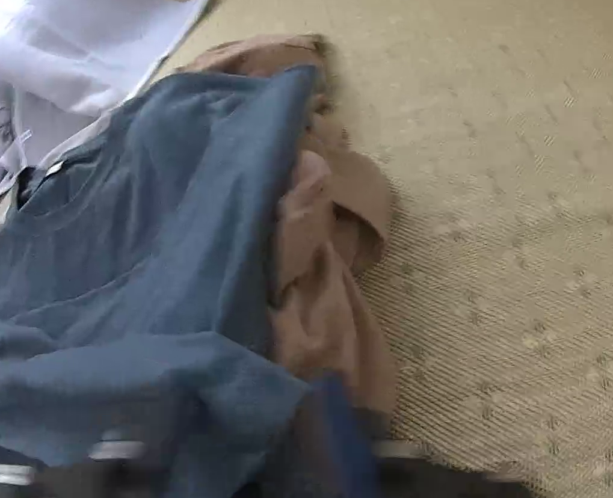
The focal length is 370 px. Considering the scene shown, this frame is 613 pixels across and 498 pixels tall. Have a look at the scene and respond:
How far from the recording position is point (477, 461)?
0.136 m

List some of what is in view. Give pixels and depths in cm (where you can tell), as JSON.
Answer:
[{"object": "tan garment", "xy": [337, 251]}, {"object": "cream mattress", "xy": [566, 167], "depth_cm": 18.4}]

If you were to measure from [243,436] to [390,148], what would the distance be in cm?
20.8

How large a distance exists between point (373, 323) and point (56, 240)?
282 mm

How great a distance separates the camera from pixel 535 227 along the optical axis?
0.177 m

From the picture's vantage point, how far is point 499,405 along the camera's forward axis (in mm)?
145

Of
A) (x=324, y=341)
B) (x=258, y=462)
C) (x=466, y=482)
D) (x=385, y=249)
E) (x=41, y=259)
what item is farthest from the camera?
(x=41, y=259)

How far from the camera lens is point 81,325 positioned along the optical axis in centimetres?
24.3

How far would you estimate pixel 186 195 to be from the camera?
22.6 cm

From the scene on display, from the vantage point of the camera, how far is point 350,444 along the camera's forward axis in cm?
8.0

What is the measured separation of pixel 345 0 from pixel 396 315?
15.68 inches

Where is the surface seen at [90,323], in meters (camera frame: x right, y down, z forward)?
(-0.162, 0.054, 0.240)

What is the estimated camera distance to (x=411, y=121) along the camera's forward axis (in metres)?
0.248

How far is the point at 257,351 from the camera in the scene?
0.439 feet

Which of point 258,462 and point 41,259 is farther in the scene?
point 41,259

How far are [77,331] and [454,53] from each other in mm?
383

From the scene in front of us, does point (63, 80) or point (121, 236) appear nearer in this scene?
point (121, 236)

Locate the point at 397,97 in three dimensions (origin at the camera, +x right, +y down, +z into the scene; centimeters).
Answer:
(7.3, -11.8, 26.6)
